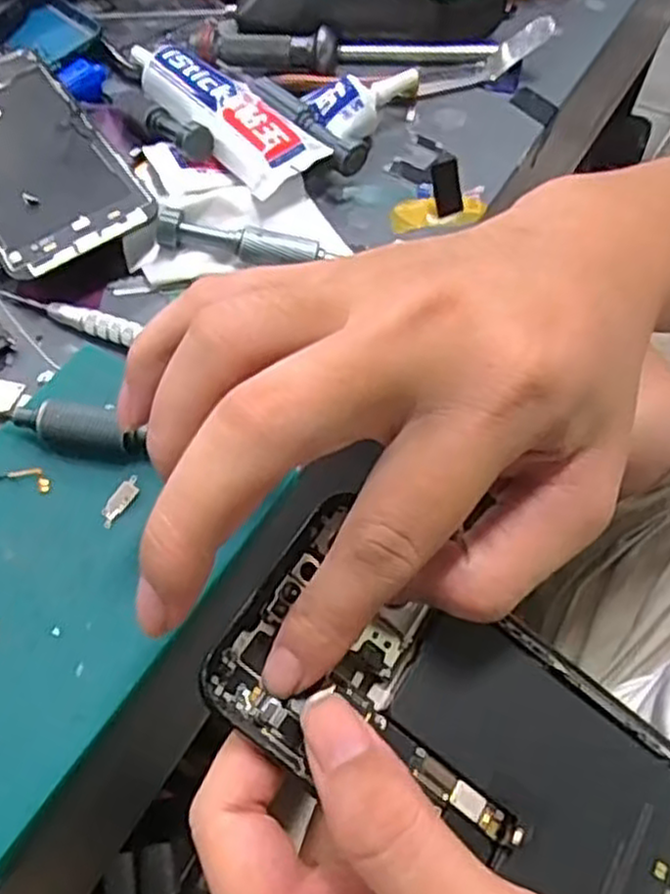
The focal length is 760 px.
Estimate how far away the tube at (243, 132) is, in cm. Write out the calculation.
Edge pixels: (132, 46), (299, 174)
Real span: about 10.7 cm
Apparent span = sqrt((299 - 132)^2 + (174 - 46)^2) = 210 px
Depth = focal length * real span / apparent span = 760 * 10.7 / 210 = 38.7 cm
